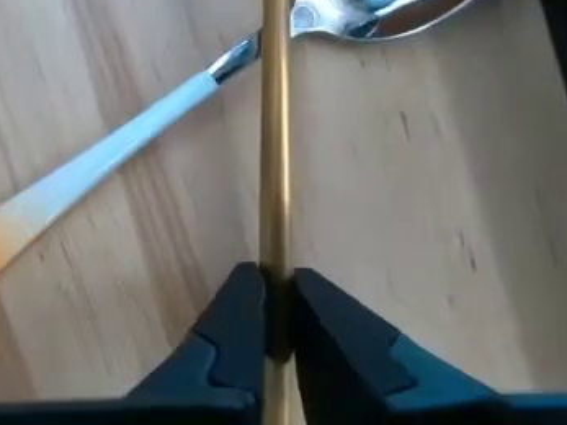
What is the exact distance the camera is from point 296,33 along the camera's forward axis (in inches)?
3.96

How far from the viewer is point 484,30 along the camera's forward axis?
0.352ft

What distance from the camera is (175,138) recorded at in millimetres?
102

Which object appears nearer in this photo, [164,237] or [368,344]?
[368,344]

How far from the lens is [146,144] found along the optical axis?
102 millimetres

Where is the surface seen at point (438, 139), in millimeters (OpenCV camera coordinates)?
(31, -15, 108)

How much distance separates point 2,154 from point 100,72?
2.5 centimetres

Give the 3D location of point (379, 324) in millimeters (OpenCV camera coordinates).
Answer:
(14, 16, 80)

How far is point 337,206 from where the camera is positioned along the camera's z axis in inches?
4.18

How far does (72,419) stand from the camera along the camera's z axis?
33 mm

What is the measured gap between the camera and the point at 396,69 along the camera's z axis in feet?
0.347

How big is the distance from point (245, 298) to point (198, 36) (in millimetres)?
52

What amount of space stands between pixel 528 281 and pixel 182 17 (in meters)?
0.087

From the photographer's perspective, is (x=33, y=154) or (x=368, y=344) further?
(x=33, y=154)

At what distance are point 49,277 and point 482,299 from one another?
0.086m

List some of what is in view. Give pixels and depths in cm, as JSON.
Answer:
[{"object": "gold spoon", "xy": [273, 98], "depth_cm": 9.9}, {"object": "orange-handled spoon", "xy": [33, 213], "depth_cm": 9.9}]

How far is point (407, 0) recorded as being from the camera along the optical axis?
0.322ft
